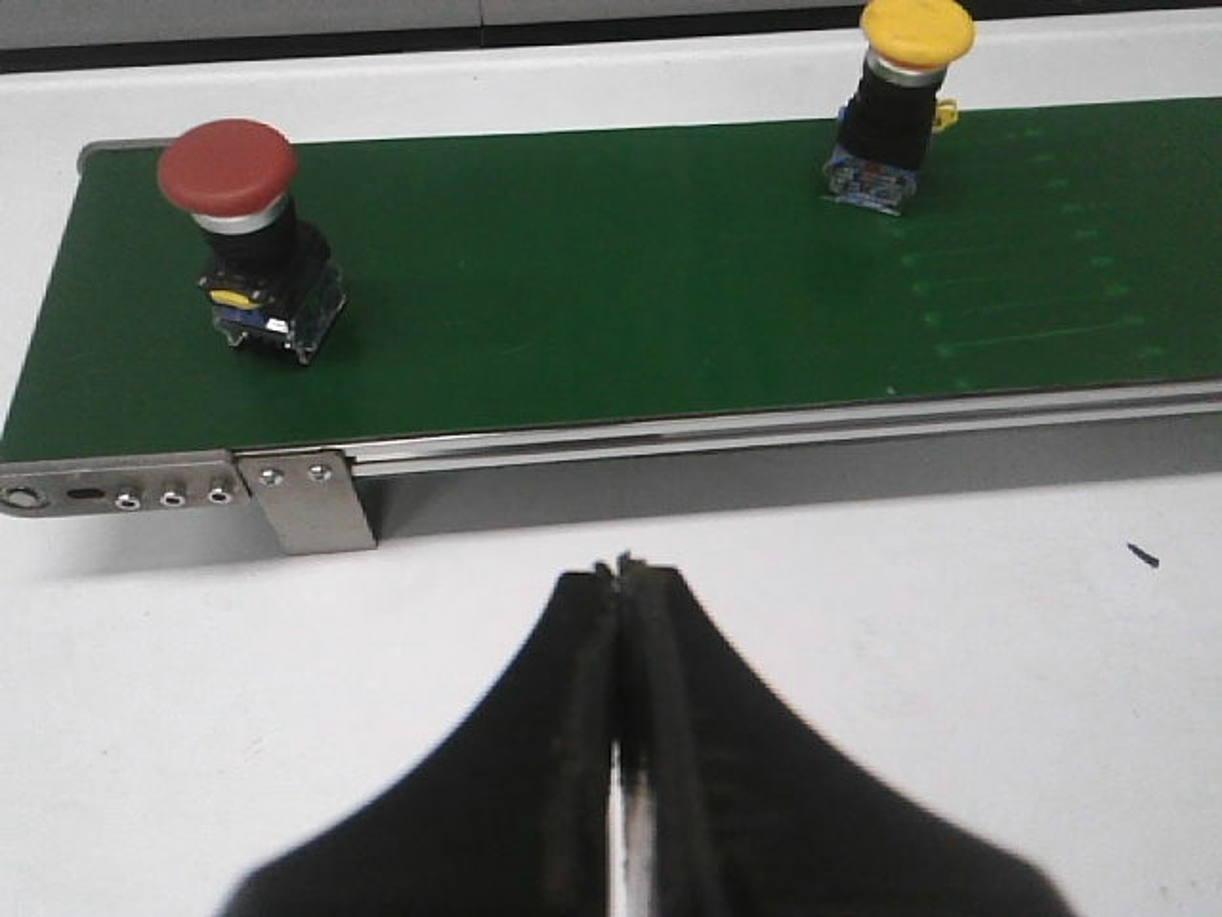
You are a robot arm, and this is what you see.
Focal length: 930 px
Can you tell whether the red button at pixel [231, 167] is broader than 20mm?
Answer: yes
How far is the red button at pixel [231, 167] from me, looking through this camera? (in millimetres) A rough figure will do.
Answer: It's roughly 272mm from the lens.
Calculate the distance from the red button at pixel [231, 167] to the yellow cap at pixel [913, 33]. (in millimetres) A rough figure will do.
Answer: 225mm or so.
